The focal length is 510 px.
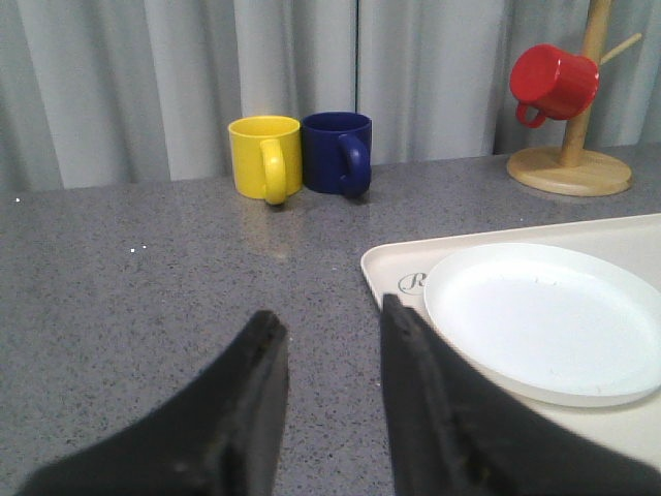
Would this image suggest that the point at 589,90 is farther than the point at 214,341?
Yes

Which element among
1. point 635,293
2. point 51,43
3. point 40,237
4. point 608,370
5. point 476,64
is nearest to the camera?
point 608,370

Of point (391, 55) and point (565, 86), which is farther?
point (391, 55)

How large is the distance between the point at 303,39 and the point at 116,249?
0.350 meters

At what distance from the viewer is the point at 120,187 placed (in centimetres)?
66.8

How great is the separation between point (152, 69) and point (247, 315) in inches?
14.91

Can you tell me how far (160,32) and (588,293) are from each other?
1.745 ft

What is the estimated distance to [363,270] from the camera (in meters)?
0.453

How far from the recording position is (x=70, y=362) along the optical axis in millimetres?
376

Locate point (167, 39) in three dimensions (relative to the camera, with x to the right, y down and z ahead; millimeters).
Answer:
(-194, -220, 605)

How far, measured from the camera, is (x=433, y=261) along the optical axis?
1.589 feet

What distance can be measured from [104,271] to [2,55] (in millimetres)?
337

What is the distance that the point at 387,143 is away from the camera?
2.353ft

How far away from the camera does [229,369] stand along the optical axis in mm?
86

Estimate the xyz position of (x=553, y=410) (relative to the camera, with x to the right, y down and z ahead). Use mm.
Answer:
(140, 118, 324)

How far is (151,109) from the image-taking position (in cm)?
66.4

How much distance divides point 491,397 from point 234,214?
53.3cm

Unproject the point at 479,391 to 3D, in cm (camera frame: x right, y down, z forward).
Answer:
(2.3, 2.6, 7.9)

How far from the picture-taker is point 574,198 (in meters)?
0.606

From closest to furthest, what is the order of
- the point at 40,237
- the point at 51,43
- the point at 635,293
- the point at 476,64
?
the point at 635,293 < the point at 40,237 < the point at 51,43 < the point at 476,64

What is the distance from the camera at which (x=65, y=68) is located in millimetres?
606

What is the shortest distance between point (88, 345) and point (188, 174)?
0.337 meters

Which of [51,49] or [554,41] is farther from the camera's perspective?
[554,41]
